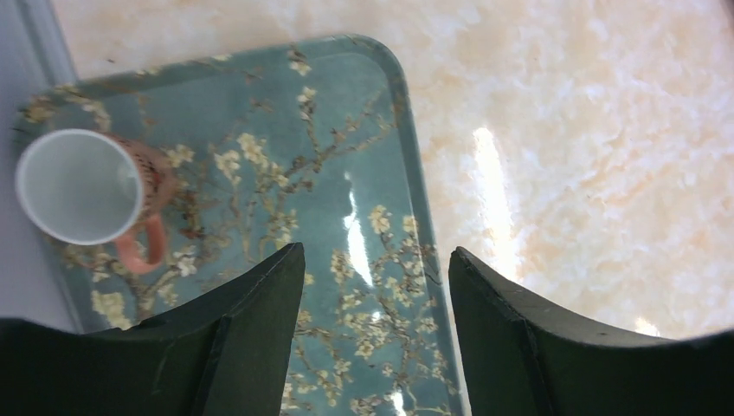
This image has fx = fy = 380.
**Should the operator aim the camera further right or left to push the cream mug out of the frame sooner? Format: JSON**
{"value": "right"}

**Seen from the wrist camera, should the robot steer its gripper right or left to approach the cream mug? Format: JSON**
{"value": "left"}

